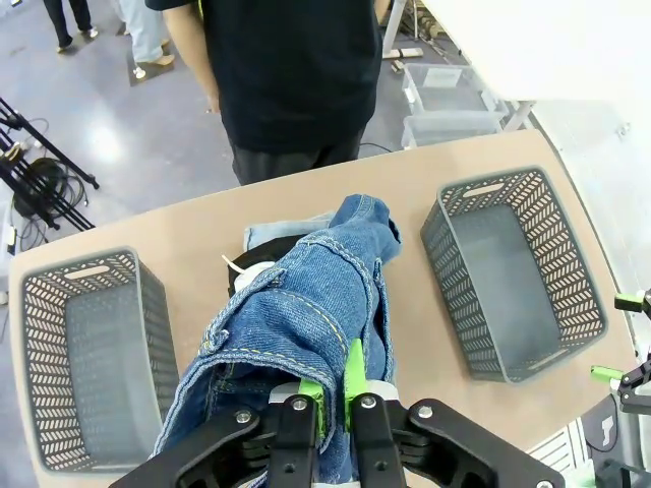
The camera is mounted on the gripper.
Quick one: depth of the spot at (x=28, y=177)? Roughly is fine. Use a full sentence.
As far as I can tell, the spot at (x=28, y=177) is 101 centimeters from the camera.
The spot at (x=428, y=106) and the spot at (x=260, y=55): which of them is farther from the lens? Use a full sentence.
Ranking the spot at (x=428, y=106) and the spot at (x=260, y=55) by depth, the farther comes out as the spot at (x=428, y=106).
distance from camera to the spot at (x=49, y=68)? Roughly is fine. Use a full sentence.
The picture puts the spot at (x=49, y=68) at a depth of 192 centimeters.
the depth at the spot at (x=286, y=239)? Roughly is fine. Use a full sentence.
The spot at (x=286, y=239) has a depth from the camera of 52 centimeters.
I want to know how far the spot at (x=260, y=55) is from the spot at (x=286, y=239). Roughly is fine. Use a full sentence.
The spot at (x=260, y=55) and the spot at (x=286, y=239) are 31 centimeters apart.
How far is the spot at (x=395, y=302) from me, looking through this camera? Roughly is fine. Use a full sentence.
Along the camera's viewing axis, the spot at (x=395, y=302) is 57 centimeters out.
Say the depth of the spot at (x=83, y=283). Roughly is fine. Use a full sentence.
In camera coordinates, the spot at (x=83, y=283) has a depth of 50 centimeters.
